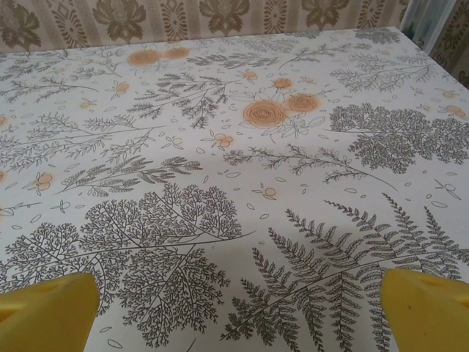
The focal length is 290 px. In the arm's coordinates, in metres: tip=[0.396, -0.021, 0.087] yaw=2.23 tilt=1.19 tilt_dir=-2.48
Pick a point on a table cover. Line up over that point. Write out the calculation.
Table cover: at (238, 183)
Where the gripper would land: (243, 341)
Offset right in the image ≈ -0.001 m
Offset up in the image ≈ 0.105 m
Image right, in the arm's axes = (cos(yaw), sin(yaw)) = (cos(2.23), sin(2.23)) = (-0.612, 0.790)
Image up, in the arm's axes = (-sin(yaw), cos(yaw)) = (-0.790, -0.612)
Move = offset right × image right + offset up × image up = -0.001 × (-0.612, 0.790) + 0.105 × (-0.790, -0.612) = (-0.082, -0.065) m
Target = tip + move = (0.396, -0.021) + (-0.082, -0.065) = (0.314, -0.086) m
Length of the move = √((-0.082)² + (-0.065)²) = 0.105 m
Already lined up (within 0.02 m)? 0.105 ≥ 0.02, so no
